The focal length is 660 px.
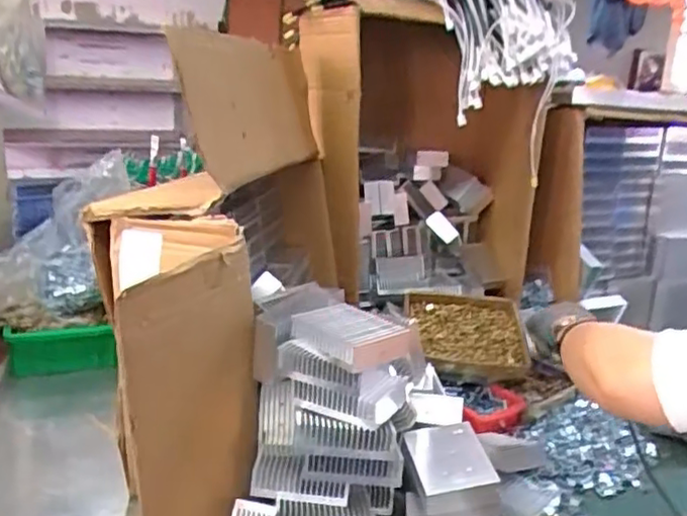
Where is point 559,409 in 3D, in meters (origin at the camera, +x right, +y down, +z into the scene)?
(0.309, 0.216, 0.949)

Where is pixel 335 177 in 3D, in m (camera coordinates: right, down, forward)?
(-0.011, -0.122, 1.005)

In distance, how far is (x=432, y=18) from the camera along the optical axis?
3.408 feet

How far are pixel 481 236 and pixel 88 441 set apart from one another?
0.777m

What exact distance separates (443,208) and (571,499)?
0.584 meters

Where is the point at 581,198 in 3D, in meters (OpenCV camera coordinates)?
(0.437, -0.108, 1.216)

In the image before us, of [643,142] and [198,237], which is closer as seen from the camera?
[198,237]

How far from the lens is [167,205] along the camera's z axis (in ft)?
2.228

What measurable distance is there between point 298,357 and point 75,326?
53.7 centimetres

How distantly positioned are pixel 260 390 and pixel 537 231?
752 mm

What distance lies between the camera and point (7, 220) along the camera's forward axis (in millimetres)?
1371

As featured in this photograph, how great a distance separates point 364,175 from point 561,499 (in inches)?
24.90

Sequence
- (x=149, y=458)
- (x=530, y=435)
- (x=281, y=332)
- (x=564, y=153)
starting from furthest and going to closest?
(x=564, y=153) → (x=530, y=435) → (x=281, y=332) → (x=149, y=458)

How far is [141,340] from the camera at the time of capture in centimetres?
52.3

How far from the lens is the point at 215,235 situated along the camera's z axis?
64.8 centimetres

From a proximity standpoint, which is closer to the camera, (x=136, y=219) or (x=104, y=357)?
(x=136, y=219)

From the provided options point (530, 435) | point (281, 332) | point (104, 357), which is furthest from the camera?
point (104, 357)

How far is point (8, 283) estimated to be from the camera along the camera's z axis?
1003 mm

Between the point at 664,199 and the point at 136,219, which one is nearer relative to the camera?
the point at 136,219

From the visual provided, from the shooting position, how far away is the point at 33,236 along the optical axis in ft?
3.468

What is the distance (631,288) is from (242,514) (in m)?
0.955

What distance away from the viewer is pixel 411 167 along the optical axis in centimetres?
119.8

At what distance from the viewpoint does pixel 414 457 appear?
64.9 centimetres
